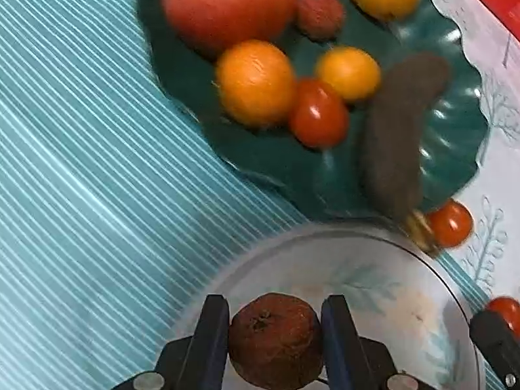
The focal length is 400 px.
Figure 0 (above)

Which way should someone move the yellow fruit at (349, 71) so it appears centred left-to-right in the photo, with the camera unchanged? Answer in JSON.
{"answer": "left"}
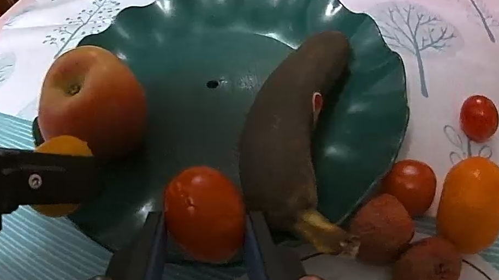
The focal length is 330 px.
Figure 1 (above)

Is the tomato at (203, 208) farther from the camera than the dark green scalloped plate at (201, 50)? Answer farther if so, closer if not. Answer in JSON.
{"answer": "closer"}
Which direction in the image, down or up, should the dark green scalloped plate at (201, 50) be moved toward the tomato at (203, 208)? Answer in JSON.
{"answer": "down"}
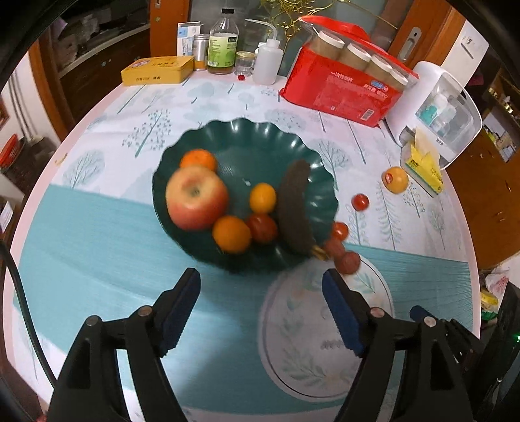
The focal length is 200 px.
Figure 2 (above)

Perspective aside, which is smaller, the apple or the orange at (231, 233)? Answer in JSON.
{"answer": "orange"}
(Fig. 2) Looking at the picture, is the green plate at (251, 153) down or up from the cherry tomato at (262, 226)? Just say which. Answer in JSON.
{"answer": "up"}
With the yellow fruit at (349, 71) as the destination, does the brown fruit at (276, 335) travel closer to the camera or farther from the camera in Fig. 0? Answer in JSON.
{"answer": "farther"}
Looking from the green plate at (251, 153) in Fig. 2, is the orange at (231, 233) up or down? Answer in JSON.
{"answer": "down"}
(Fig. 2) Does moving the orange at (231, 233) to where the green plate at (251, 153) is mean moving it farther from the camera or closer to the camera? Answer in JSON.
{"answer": "farther"}
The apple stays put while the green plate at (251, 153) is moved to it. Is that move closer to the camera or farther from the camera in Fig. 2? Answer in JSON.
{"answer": "closer"}
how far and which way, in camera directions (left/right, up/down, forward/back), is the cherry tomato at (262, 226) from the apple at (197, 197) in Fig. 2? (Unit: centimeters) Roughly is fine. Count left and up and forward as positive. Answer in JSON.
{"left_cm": -6, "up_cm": -3, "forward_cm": 3}
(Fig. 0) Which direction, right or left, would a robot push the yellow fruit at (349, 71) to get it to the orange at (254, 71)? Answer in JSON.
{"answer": "left"}
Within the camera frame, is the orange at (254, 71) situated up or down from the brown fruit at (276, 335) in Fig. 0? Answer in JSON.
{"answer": "up"}
